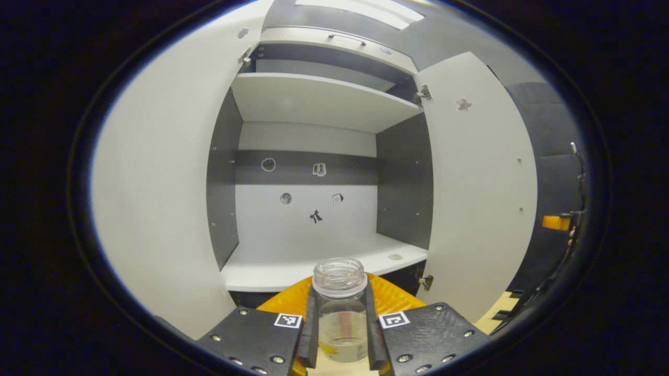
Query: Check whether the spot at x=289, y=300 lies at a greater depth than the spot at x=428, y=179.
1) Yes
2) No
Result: 2
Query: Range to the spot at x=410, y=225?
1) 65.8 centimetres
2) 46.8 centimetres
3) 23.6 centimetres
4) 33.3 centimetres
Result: 2
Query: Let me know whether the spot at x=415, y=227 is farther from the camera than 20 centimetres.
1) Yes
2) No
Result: 1
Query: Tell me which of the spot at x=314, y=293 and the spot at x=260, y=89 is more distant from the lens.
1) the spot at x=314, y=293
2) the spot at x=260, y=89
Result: 2
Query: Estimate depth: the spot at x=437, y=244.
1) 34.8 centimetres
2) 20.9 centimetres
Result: 1
